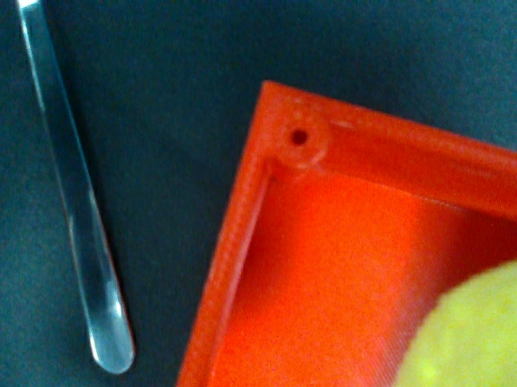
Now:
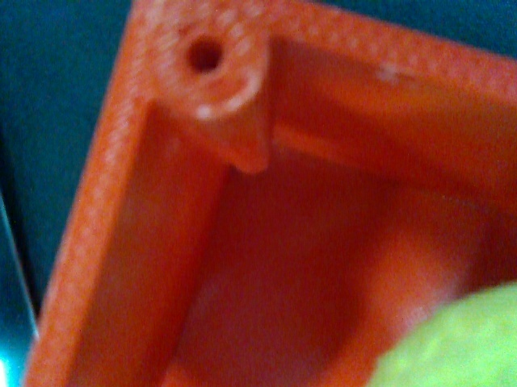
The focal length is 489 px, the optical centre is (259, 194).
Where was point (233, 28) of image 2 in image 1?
[313, 125]
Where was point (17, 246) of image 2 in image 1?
[108, 236]
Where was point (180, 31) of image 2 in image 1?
[287, 126]
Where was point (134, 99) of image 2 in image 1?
[259, 155]
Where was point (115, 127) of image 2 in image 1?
[249, 169]
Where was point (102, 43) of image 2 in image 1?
[169, 81]
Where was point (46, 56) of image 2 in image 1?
[127, 91]
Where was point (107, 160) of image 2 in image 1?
[246, 186]
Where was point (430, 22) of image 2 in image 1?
[420, 61]
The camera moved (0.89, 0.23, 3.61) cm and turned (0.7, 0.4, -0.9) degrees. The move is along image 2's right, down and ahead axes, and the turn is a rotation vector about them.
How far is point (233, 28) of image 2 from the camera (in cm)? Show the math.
Same point in image 1: (313, 125)
Lens distortion: small
Corrected for the turn = (313, 125) rotated by (-0.7, -0.4, 0.9) degrees = (310, 132)
Shift in y = 132 - 28 = 104 px
Pixels from centre = 132 - 194 = -62 px
Depth = (focal length × move down - pixels from centre × move ahead) / shift = (489 × 0.23 - (-62) × 3.61) / 104 = (112.47 - (-223.82)) / 104 = 336.29 / 104 = 3.2 cm
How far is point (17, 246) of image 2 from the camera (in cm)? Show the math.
Same point in image 1: (108, 236)
Lens distortion: small
Corrected for the turn = (108, 236) rotated by (-0.7, -0.4, 0.9) degrees = (103, 240)
Shift in x = 103 - 17 = 86 px
Pixels from centre = 103 - 259 = -156 px
Depth = (focal length × move right - pixels from centre × move ahead) / shift = (489 × 0.89 - (-156) × 3.61) / 86 = (435.21 - (-563.16)) / 86 = 998.37 / 86 = 11.6 cm
